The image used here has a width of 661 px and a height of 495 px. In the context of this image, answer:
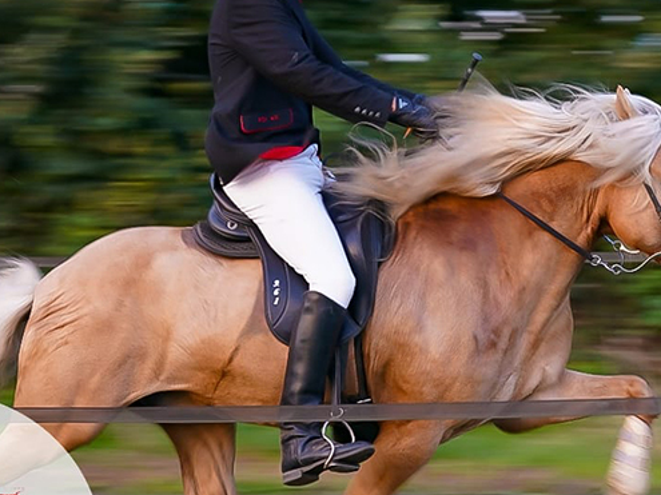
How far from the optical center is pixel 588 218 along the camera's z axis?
13.9 feet

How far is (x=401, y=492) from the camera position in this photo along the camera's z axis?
20.6 ft

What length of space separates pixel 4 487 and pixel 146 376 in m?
0.53

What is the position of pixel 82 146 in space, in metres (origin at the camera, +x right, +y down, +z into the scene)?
(-1.41, -0.58, 7.79)

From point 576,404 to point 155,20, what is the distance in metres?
4.84

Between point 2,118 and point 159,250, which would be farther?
point 2,118

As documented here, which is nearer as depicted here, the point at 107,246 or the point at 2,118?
the point at 107,246

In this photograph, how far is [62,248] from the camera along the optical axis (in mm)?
7639

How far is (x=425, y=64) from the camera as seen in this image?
7.56 meters

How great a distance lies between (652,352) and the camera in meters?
7.20

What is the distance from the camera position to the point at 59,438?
405 cm

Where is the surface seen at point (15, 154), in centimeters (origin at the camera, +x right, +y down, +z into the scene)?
(-179, -53, 782)

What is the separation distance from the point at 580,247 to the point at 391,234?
603mm

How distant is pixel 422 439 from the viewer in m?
3.99

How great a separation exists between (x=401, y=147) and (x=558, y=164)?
1.80 ft

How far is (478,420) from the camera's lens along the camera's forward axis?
4122mm

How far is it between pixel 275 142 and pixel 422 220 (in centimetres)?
53

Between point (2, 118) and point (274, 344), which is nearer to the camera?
point (274, 344)

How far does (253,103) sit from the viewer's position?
4123mm

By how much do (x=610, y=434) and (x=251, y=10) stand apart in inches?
141

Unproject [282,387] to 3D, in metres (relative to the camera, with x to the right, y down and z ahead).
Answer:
(-0.14, 0.42, 4.03)
